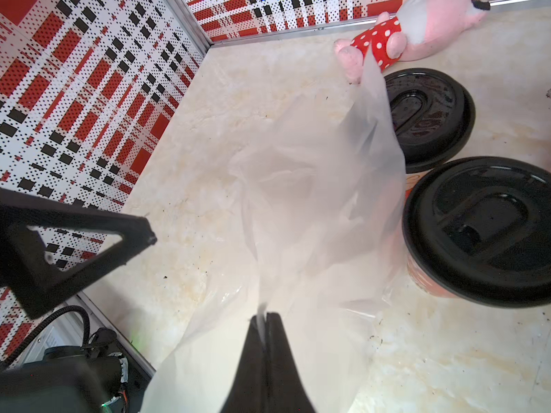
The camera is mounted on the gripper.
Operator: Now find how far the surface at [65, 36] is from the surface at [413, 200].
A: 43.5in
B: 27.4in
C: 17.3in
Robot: B
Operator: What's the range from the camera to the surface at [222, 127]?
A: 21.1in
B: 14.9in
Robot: A
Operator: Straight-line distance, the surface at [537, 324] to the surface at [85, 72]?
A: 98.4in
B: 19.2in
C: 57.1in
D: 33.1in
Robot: D
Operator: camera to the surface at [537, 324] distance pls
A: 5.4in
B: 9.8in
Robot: B
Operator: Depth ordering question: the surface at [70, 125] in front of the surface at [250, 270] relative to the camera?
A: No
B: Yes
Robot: A
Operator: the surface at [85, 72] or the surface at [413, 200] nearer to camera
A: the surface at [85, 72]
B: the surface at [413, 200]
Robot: B
